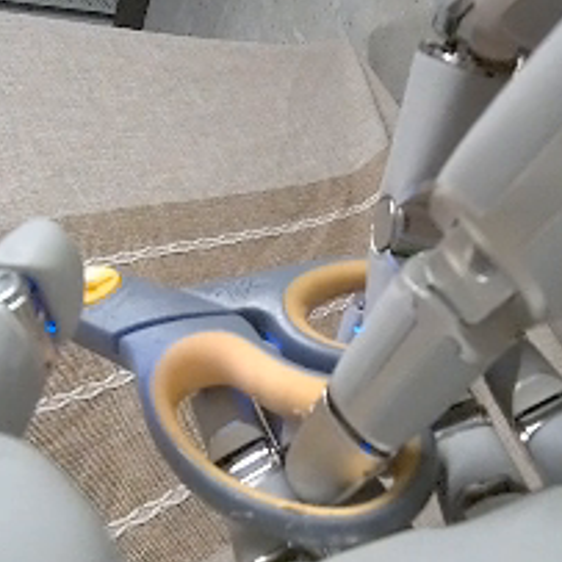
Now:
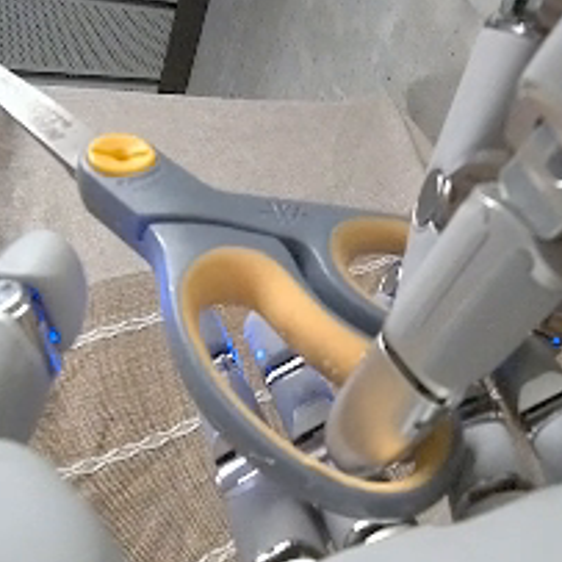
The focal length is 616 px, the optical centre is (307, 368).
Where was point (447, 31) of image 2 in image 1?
out of view
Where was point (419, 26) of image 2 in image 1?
out of view
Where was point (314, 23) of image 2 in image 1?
out of view
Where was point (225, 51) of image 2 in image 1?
out of view
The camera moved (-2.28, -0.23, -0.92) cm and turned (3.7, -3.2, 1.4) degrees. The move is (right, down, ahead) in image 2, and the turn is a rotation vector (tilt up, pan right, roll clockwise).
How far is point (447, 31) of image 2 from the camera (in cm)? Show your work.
Same point in image 1: out of view, so can't triangulate
Depth by eye: about 96.8 cm
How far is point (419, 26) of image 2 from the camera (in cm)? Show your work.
Same point in image 1: out of view, so can't triangulate
Depth by eye: about 101.0 cm
